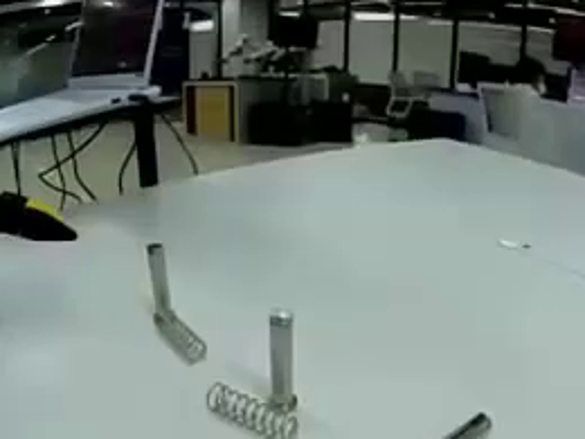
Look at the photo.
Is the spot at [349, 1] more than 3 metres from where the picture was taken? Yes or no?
yes

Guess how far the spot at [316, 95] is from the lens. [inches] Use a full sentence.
The spot at [316, 95] is at a depth of 215.2 inches.

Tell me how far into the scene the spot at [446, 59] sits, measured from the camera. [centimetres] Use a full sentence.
The z-distance from the camera to the spot at [446, 59] is 530.7 centimetres.

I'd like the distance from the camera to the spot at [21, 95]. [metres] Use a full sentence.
From the lens, the spot at [21, 95] is about 4.811 metres away.

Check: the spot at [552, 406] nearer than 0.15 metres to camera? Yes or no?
no

